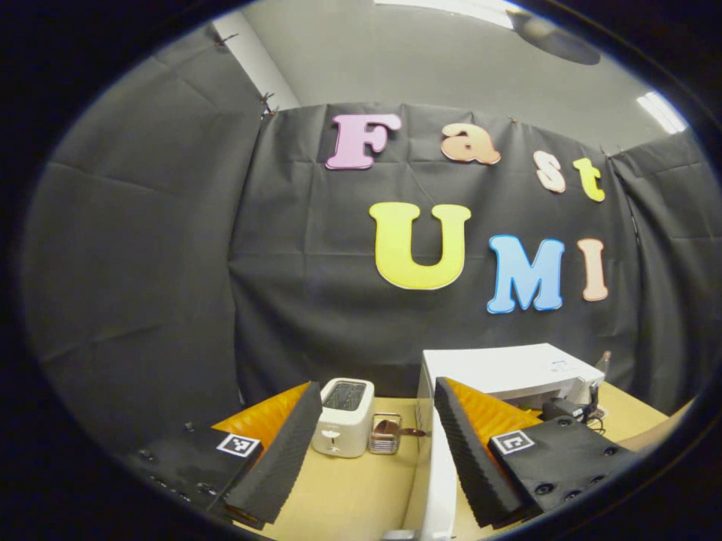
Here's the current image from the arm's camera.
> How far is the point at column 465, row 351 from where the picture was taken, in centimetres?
62.0
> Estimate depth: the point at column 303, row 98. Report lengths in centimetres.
176.2
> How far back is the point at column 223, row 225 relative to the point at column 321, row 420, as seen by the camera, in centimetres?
32.8
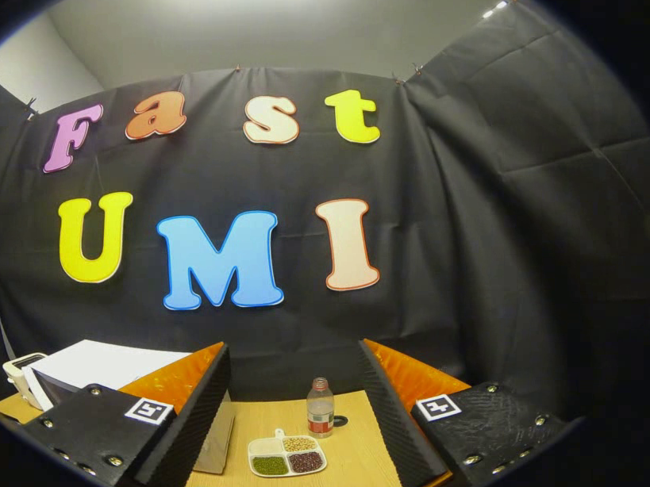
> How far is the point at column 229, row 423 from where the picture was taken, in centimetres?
43.7
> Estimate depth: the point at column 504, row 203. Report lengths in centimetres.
60.4
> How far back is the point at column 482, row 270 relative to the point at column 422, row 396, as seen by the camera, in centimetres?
56.9
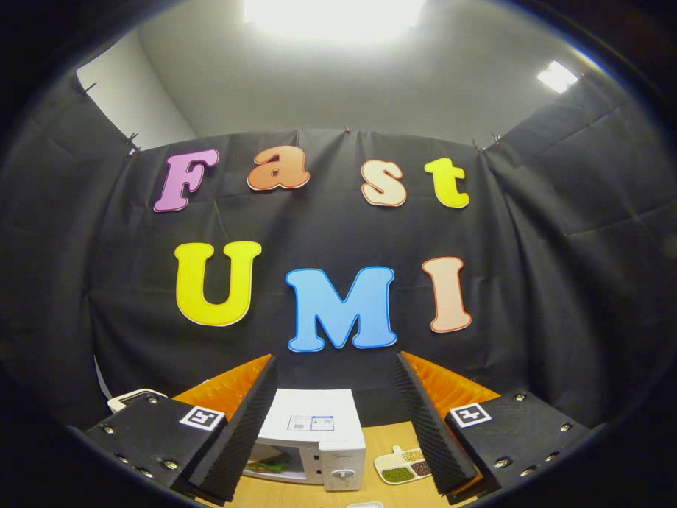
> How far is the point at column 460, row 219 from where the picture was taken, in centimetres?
87.8
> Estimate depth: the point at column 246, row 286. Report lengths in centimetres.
69.5
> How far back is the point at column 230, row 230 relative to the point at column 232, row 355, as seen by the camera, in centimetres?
10.4
